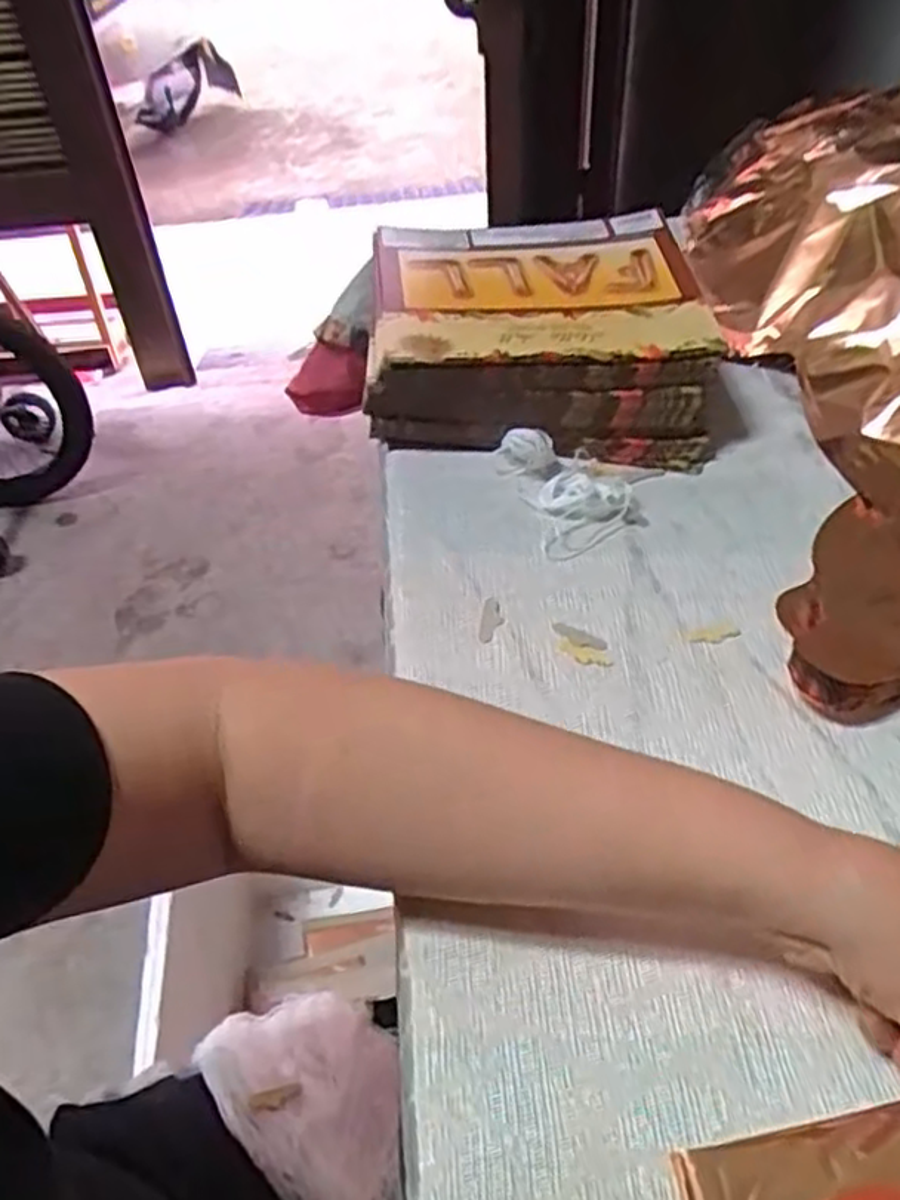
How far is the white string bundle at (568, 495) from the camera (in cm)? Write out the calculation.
Endpoints: (514, 429), (579, 555)
Actual size ≈ 8.2 cm
Apparent size = √((579 − 514)² + (555 − 429)²) = 142 px
Focal length ≈ 910 px
Depth = focal length × actual size / apparent size = 910 × 8.2 / 142 = 52.5 cm
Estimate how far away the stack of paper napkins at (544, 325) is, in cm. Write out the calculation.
Endpoints: (369, 345), (726, 345)
Actual size ≈ 23.2 cm
Apparent size = 726 − 369 = 357 px
Depth = focal length × actual size / apparent size = 910 × 23.2 / 357 = 59.1 cm
